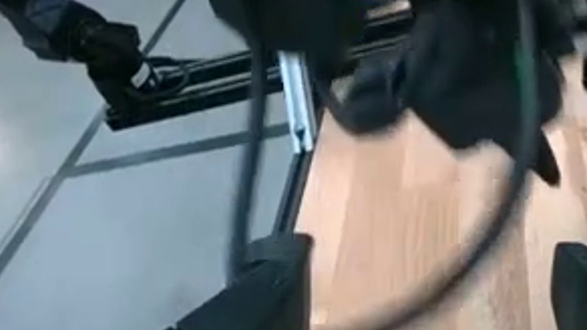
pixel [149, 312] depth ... 178.3 cm.
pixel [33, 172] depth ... 264.5 cm.
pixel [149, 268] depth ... 191.8 cm.
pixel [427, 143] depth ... 54.4 cm.
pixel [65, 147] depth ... 268.2 cm.
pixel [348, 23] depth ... 20.1 cm.
